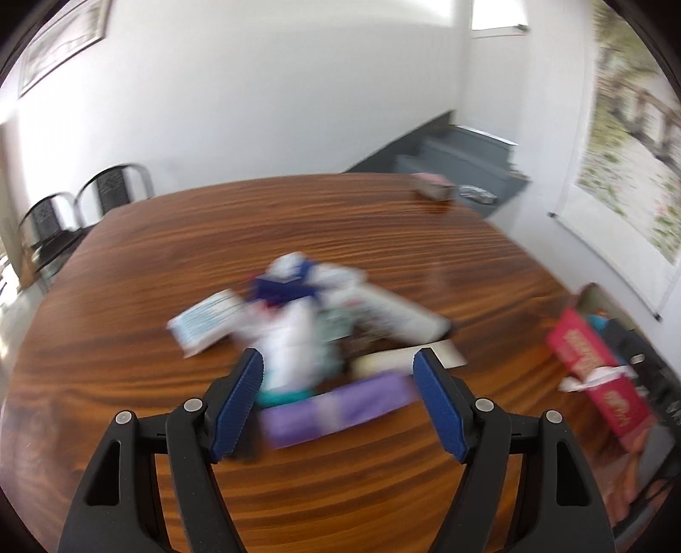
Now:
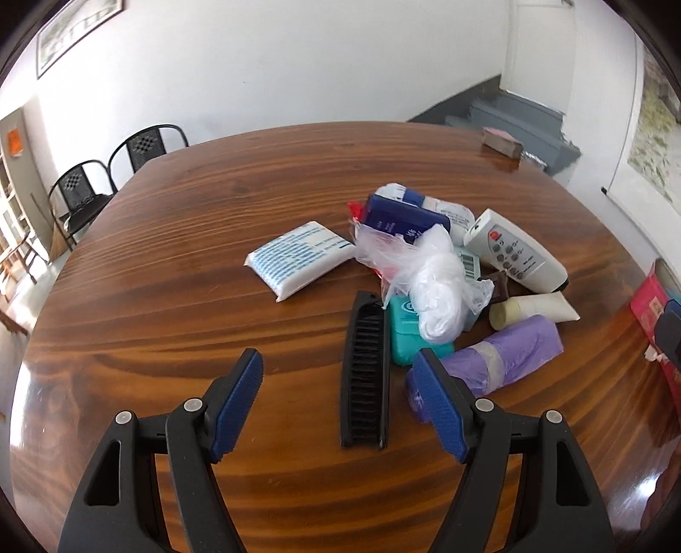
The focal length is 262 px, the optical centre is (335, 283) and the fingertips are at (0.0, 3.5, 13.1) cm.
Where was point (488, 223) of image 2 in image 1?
[350, 292]
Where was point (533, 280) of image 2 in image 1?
[401, 336]
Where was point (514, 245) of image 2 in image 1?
[374, 309]
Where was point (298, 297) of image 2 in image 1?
[207, 352]
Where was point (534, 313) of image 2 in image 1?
[387, 368]
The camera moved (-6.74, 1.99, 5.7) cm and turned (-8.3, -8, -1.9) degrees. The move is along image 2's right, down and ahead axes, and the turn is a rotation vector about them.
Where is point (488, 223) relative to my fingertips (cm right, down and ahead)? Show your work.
In image 1: (350, 292)
Lens distortion: too large to triangulate
Estimated depth ≈ 16.1 cm
Right of the camera ≈ 11.0 cm
Down from the camera ≈ -4.4 cm
From the fingertips = (right, down, depth) - fingertips = (11.0, -4.4, 16.1) - (0.0, 3.5, 13.1) = (11.0, -7.9, 3.0) cm
Would closing now pinch that exact spot? no
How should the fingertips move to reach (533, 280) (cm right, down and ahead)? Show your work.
In image 1: (401, 336)
Lens distortion: too large to triangulate
Estimated depth ≈ 17.7 cm
Right of the camera ≈ 16.9 cm
Down from the camera ≈ -0.3 cm
From the fingertips = (right, down, depth) - fingertips = (16.9, -0.3, 17.7) - (0.0, 3.5, 13.1) = (16.9, -3.8, 4.6) cm
Would closing now pinch that exact spot? no
